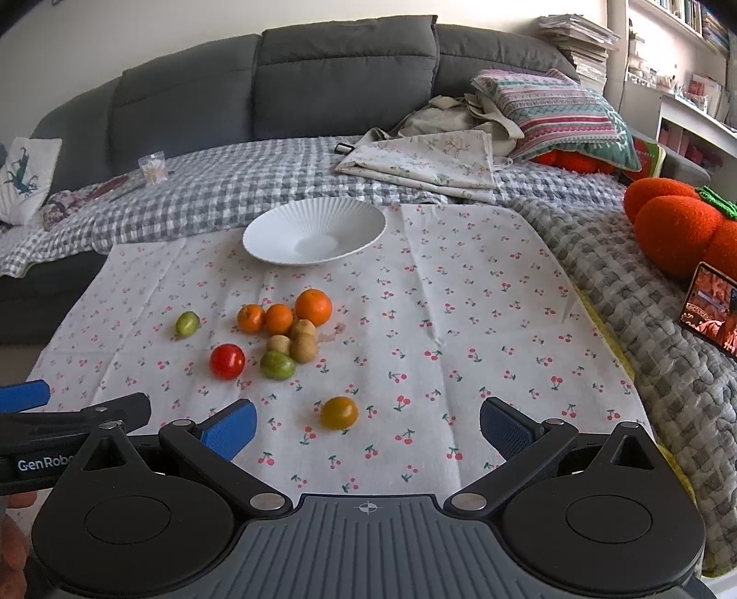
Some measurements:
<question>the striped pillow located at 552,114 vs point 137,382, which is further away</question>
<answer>Looks like the striped pillow located at 552,114.</answer>
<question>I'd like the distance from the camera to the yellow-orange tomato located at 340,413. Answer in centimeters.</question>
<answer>Roughly 27.8 centimeters.</answer>
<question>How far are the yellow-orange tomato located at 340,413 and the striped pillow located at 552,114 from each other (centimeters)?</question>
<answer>Best guess: 76.2 centimeters.</answer>
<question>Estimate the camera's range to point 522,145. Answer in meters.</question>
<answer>Looks like 0.644 meters.</answer>
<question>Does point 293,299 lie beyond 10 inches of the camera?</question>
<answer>yes</answer>
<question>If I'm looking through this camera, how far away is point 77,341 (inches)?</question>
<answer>Estimated at 14.8 inches.</answer>
